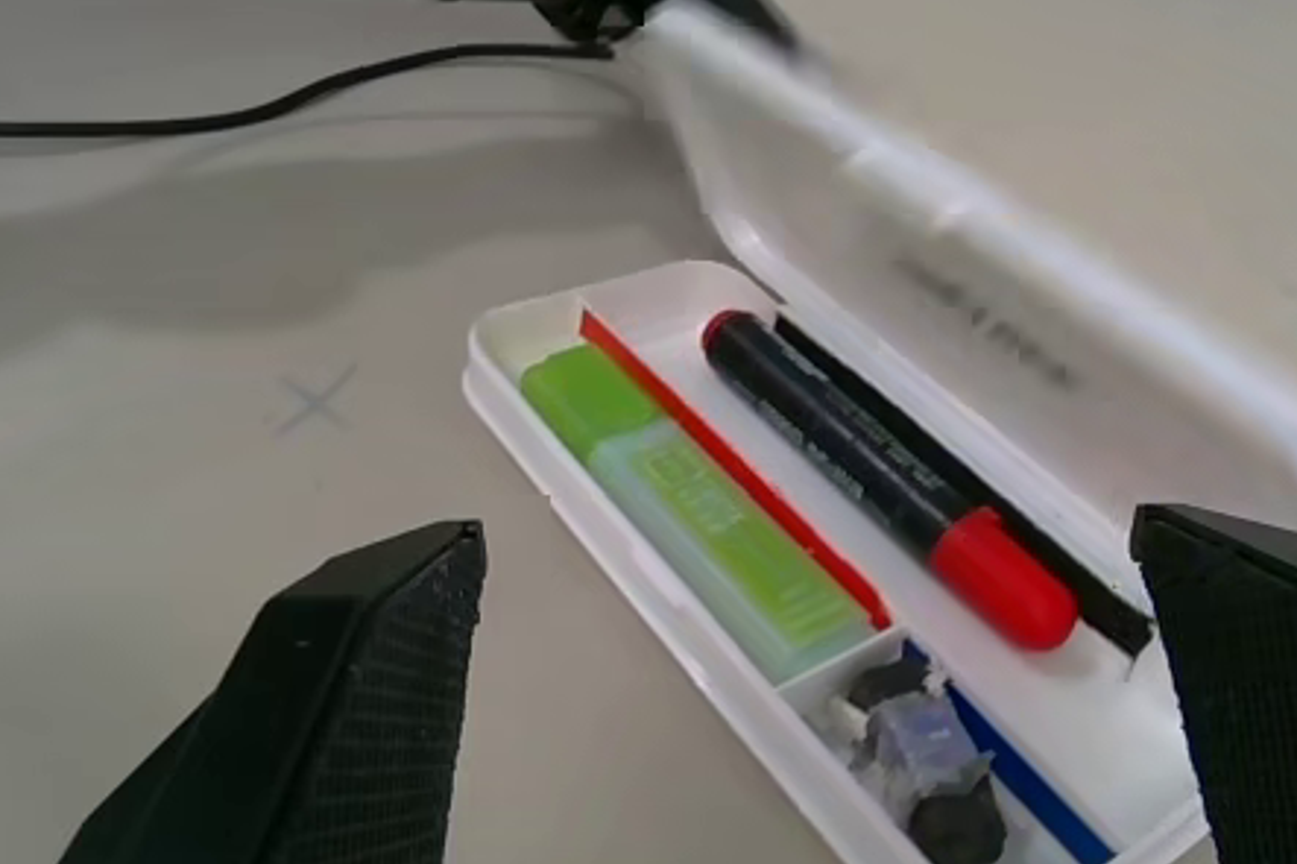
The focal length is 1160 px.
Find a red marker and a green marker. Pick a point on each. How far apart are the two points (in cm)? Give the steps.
Red marker: at (961, 537), depth ≈ 26.5 cm
Green marker: at (786, 610), depth ≈ 24.1 cm
Gap in the image plane ≈ 4.4 cm
Depth gap = 26.5 − 24.1 = 2.4 cm
Total distance = √(gap in the image plane² + depth gap²) = √(4.4² + 2.4²) = 5.0 cm
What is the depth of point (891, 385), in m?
0.30
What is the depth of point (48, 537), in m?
0.25
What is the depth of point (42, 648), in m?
0.22
